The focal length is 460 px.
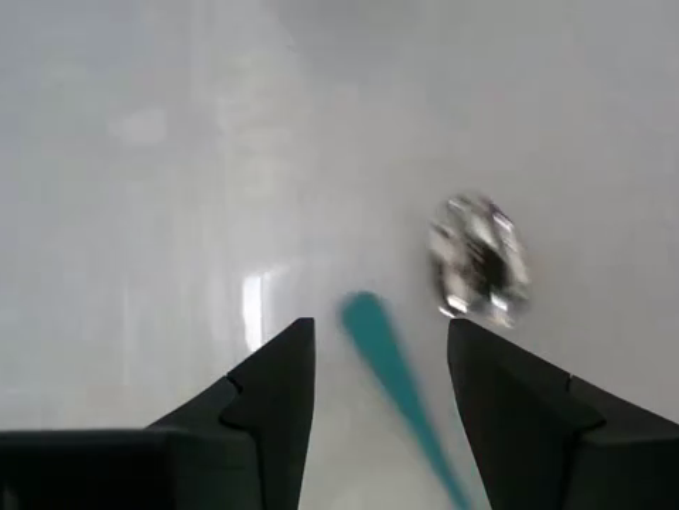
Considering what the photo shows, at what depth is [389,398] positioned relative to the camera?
20.9 cm

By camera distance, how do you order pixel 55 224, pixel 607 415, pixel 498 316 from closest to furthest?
pixel 607 415
pixel 498 316
pixel 55 224

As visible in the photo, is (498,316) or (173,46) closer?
(498,316)

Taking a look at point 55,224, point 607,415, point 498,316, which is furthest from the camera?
point 55,224

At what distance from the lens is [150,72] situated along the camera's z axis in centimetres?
24.2

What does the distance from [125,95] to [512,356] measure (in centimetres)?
23.8

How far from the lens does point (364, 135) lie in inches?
8.86

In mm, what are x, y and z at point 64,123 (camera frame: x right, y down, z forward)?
(-147, -70, 244)

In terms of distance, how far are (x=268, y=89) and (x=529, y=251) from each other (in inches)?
5.91

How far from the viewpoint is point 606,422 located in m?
0.06

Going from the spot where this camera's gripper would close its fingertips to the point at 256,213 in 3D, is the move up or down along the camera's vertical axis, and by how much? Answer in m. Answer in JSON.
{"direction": "up", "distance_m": 0.041}

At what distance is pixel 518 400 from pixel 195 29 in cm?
24.5

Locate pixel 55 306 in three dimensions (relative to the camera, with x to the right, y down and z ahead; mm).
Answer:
(-145, 26, 232)

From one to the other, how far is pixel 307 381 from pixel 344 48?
0.19 m

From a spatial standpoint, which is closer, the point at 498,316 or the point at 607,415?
the point at 607,415

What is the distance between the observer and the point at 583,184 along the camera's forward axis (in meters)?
0.21

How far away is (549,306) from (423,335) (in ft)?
0.19

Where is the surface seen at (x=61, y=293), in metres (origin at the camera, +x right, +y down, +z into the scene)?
(-0.142, 0.020, 0.232)

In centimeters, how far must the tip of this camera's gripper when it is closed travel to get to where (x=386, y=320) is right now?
10.5

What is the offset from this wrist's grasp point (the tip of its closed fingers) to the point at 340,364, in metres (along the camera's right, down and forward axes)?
(-0.010, 0.031, 0.104)

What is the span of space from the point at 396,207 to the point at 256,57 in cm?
10.7

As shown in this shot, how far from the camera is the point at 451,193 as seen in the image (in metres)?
0.22

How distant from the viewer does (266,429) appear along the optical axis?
2.47 inches

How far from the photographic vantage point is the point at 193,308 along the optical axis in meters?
0.22

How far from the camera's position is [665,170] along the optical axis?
0.21m

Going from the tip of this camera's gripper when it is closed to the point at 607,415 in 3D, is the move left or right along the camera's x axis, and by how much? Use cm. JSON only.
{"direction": "right", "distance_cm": 2.6}
